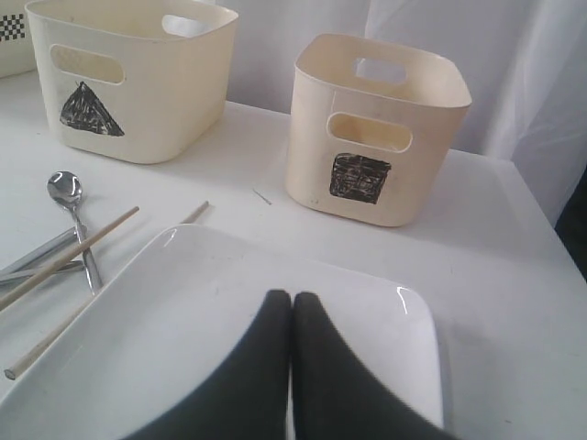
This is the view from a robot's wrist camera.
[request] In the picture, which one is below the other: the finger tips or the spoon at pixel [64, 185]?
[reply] The finger tips appear below the spoon at pixel [64, 185] in the picture.
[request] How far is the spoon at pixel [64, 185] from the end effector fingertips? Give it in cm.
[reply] roughly 39.7 centimeters
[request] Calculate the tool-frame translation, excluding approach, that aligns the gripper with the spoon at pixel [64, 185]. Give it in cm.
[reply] Go 21.8 centimeters to the left and 7.0 centimeters down.
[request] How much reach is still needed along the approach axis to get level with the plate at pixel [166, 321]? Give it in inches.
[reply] About 7.0 inches, forward only.
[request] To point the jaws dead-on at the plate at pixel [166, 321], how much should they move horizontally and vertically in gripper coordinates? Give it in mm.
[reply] To line the gripper up with the plate at pixel [166, 321] in its own frame, it should move 89 millimeters to the left and 125 millimeters down.
